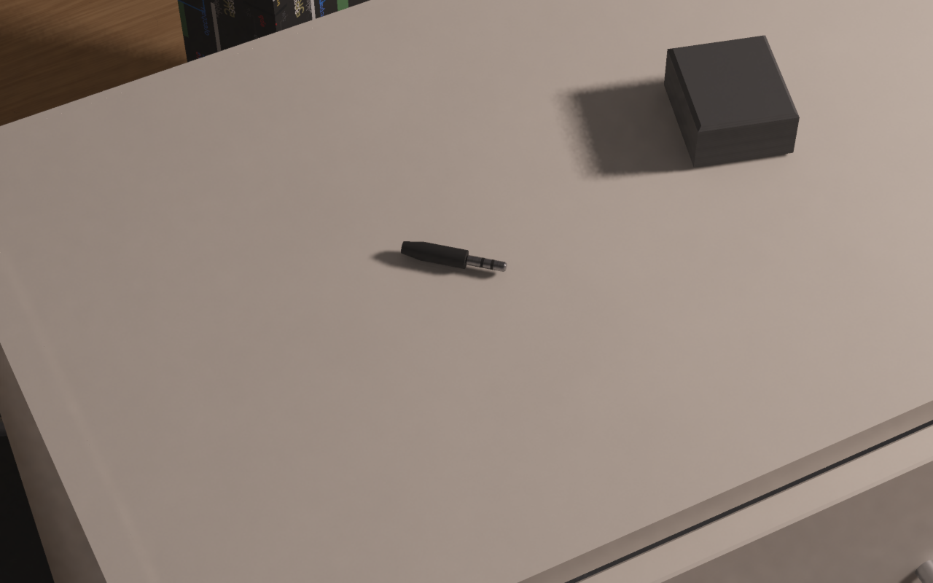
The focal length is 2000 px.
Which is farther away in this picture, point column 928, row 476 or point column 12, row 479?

Point column 12, row 479

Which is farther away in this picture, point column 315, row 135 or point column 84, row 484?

Point column 315, row 135

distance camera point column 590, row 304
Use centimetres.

67.4 cm

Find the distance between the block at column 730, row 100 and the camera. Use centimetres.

70.5 cm

